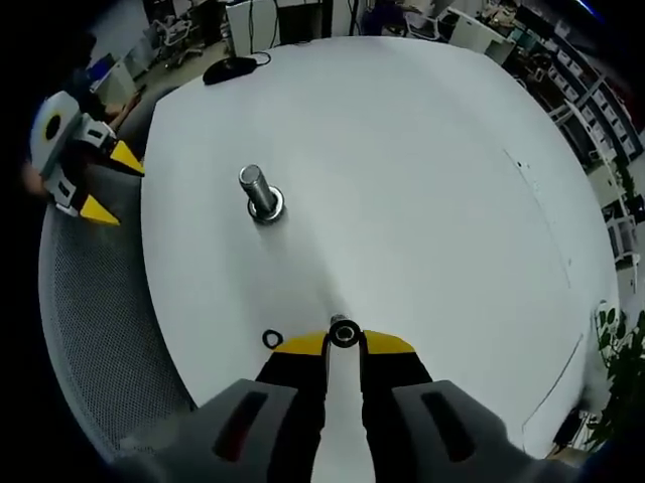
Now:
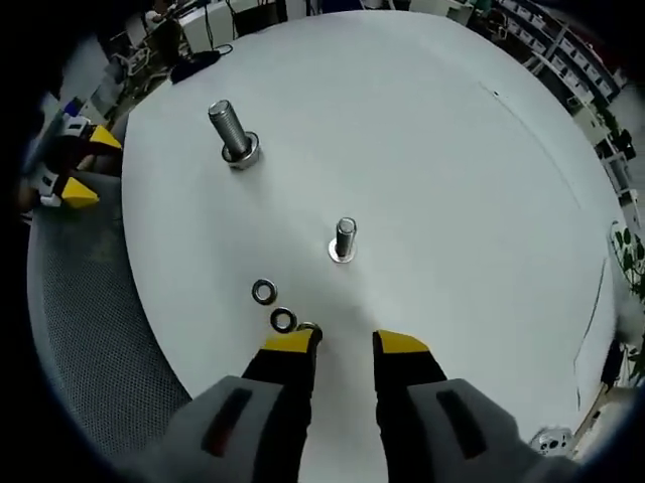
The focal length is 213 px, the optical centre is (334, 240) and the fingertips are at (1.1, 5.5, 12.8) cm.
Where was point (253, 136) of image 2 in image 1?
[278, 193]
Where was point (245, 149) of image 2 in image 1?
[270, 208]
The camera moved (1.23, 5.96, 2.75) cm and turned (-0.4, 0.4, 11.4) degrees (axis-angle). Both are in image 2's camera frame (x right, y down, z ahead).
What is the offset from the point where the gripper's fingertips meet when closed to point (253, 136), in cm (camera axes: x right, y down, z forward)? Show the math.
In image 1: (278, 193)
Lens distortion: too large to triangulate
Estimated depth ≈ 16.6 cm
Right of the camera ≈ -7.3 cm
Down from the camera ≈ -9.5 cm
Offset = (right, down, depth) - fingertips = (-7.3, -9.5, 16.6) - (1.1, 5.5, 12.8) = (-8.4, -15.0, 3.8) cm
Between the fingers? no
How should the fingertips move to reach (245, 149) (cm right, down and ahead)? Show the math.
In image 1: (270, 208)
Lens distortion: too large to triangulate
Estimated depth ≈ 16.1 cm
Right of the camera ≈ -7.7 cm
Down from the camera ≈ -7.9 cm
Offset = (right, down, depth) - fingertips = (-7.7, -7.9, 16.1) - (1.1, 5.5, 12.8) = (-8.8, -13.4, 3.3) cm
Between the fingers? no
